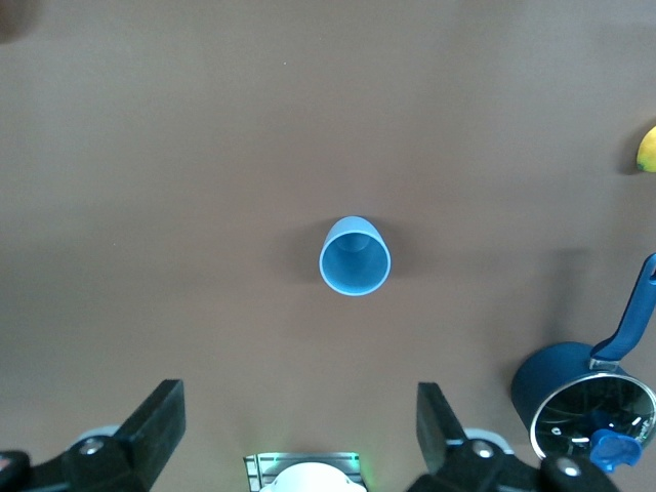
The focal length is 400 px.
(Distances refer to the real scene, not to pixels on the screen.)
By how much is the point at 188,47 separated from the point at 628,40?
506 millimetres

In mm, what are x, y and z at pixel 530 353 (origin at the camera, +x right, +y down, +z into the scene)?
(300, 159, 592)

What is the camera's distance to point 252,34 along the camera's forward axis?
0.455 meters

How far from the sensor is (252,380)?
0.621 m

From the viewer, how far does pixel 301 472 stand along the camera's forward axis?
2.147 feet

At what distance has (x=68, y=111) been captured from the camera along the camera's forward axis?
0.489 meters

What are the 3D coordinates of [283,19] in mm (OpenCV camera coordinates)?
(-54, -260, 450)

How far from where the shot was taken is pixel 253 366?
2.008 feet

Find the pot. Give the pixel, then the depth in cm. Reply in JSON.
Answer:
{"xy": [584, 404], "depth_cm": 53.8}

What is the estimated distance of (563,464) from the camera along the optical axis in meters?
0.096

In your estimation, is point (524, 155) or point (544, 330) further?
point (544, 330)

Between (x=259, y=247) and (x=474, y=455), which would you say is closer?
(x=474, y=455)

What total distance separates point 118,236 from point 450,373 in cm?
52.5

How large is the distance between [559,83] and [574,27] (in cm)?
5.9

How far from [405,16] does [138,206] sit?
1.337 ft

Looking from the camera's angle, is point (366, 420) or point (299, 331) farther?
point (366, 420)

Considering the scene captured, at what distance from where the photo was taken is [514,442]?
65.2 cm

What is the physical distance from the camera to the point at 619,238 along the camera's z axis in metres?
0.527
